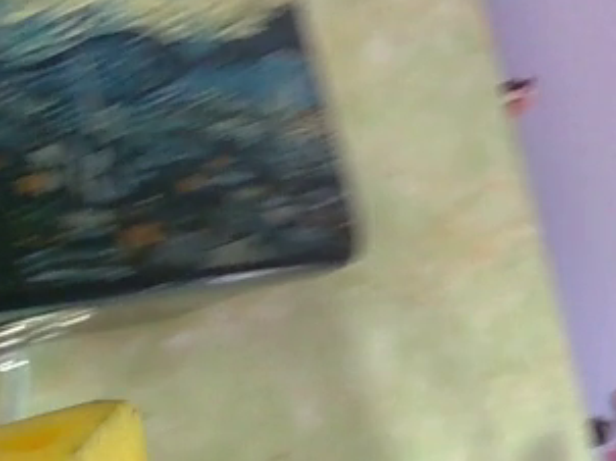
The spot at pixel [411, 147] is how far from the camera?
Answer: Maybe 20.1 in.
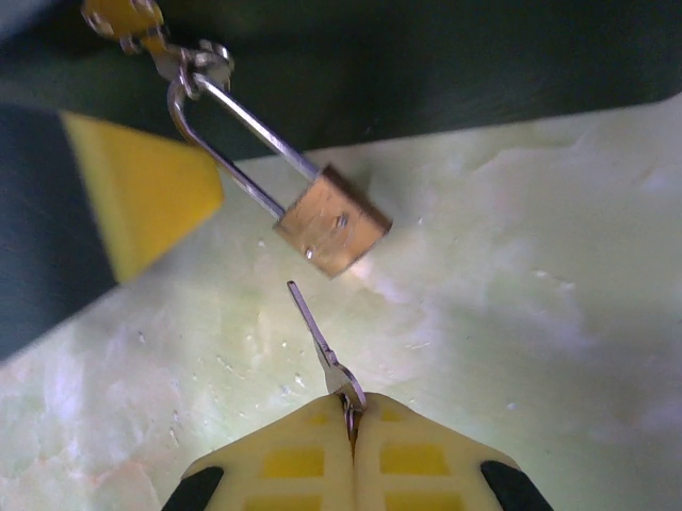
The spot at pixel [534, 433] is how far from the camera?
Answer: Maybe 4.0 in.
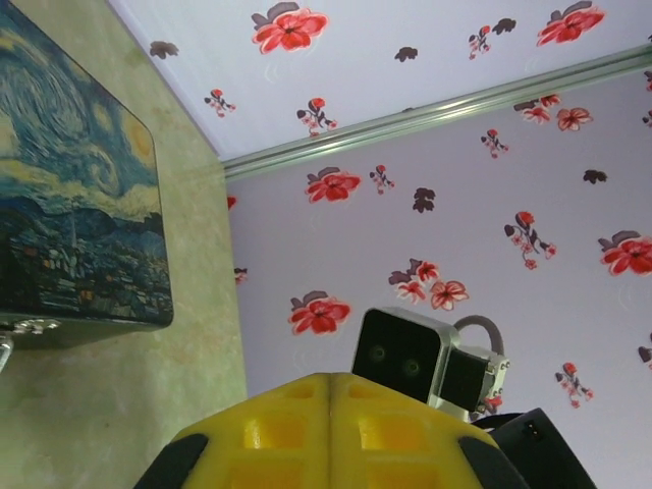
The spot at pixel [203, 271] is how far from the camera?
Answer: Maybe 24.0 in.
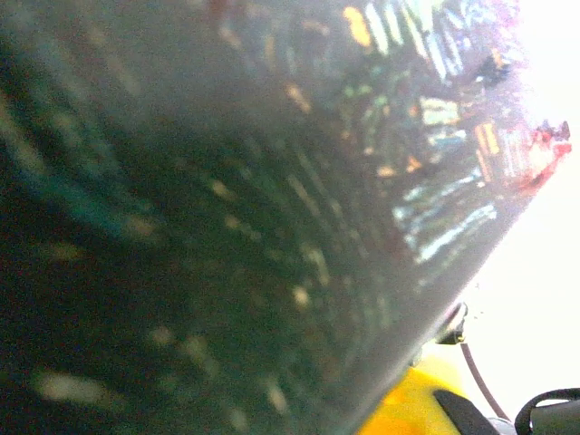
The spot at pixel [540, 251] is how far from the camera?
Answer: Maybe 19.8 in.
